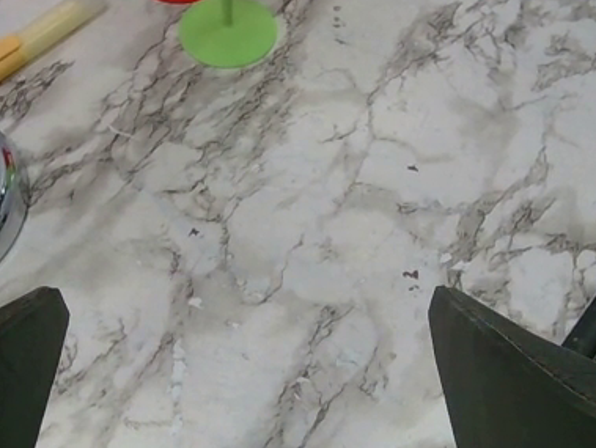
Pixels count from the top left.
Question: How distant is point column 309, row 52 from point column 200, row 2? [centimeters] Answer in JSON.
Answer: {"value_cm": 9.7}

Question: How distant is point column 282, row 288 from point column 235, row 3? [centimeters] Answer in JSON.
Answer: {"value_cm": 23.9}

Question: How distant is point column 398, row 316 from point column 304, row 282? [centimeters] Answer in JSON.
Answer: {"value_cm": 6.0}

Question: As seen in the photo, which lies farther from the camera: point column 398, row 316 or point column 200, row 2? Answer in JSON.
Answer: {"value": "point column 200, row 2"}

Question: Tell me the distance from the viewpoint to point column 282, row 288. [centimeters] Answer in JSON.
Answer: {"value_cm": 37.3}

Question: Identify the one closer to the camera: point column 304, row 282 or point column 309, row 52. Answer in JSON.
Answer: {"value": "point column 304, row 282"}

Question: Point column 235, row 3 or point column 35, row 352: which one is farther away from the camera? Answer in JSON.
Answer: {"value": "point column 235, row 3"}

